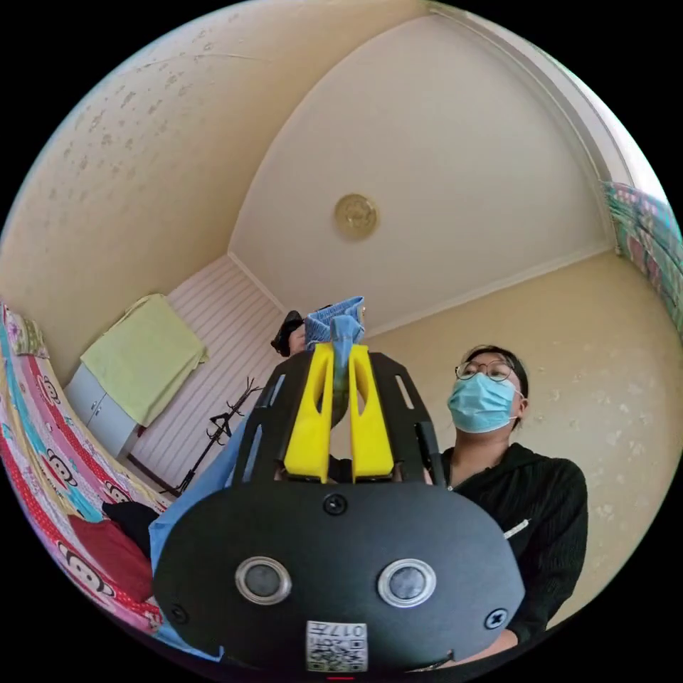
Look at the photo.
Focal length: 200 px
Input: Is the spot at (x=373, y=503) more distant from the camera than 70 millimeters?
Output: no
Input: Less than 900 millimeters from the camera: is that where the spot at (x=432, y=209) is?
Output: no
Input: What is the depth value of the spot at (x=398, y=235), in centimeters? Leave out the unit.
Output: 189.0
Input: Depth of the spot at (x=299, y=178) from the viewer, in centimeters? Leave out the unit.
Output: 165.6
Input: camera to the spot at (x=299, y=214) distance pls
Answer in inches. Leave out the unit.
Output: 79.4
